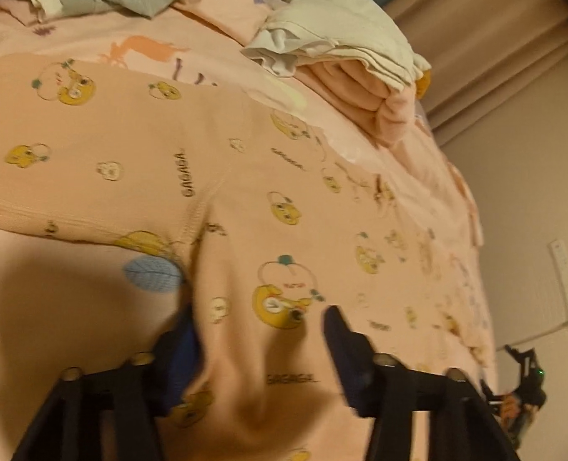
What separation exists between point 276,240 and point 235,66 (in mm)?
216

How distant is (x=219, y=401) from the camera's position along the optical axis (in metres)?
0.083

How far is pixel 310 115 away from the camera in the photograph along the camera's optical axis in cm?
29.9

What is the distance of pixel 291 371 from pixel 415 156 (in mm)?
536

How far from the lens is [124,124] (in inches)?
5.40

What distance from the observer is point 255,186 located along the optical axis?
0.180 m

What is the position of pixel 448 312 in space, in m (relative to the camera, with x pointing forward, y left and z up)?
(0.365, -0.292, -0.137)

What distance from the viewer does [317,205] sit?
21.7 centimetres

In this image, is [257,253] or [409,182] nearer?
[257,253]

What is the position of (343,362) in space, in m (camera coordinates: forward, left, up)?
(0.085, -0.023, -0.049)

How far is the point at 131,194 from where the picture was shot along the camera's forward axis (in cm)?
11.5

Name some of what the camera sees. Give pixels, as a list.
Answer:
- pink bedsheet (17,300)

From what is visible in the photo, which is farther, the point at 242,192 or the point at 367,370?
the point at 242,192

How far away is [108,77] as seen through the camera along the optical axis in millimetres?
138

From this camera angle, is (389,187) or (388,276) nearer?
(388,276)

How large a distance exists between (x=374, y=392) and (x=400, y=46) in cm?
53.6

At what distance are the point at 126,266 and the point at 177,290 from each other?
1.01 inches

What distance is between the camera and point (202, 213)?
134 mm
